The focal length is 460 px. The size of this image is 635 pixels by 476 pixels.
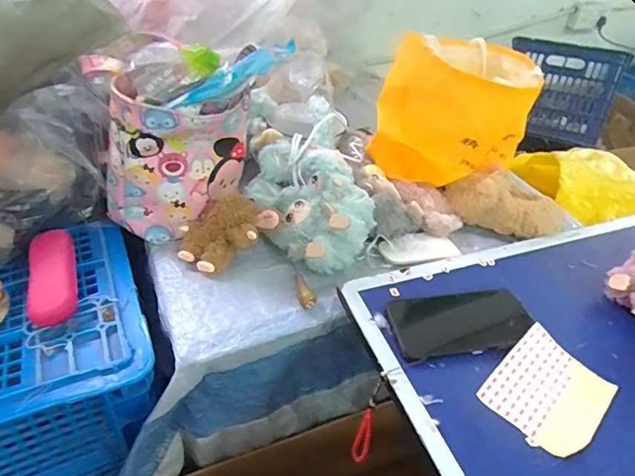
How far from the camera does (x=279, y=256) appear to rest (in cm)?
63.5

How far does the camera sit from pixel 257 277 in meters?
0.603

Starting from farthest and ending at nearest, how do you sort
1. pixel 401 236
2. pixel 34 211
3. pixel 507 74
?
1. pixel 507 74
2. pixel 401 236
3. pixel 34 211

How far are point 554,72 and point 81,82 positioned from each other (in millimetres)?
1296

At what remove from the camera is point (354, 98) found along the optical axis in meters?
1.082

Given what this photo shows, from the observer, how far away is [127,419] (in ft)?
1.746

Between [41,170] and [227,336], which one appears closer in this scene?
[227,336]

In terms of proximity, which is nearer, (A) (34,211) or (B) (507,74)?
(A) (34,211)

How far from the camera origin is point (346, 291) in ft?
1.808

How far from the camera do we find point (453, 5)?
1.613 m

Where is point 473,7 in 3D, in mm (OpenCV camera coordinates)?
(552, -817, 1626)

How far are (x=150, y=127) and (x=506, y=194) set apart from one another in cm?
49.4

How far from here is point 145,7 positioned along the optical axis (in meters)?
0.834

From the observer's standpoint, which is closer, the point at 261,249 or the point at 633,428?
the point at 633,428

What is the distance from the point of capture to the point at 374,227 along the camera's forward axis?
0.646 metres

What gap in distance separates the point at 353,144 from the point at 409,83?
15.5cm

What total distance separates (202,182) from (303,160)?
16.1 centimetres

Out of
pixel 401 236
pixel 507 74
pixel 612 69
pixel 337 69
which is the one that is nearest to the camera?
pixel 401 236

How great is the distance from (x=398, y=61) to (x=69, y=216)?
50.6cm

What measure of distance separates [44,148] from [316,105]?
380 mm

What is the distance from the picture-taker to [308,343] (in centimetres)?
56.5

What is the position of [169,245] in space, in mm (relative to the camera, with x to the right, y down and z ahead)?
(-201, 10, 623)

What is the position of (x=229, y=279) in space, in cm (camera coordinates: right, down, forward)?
(-11.4, 5.4, 59.4)
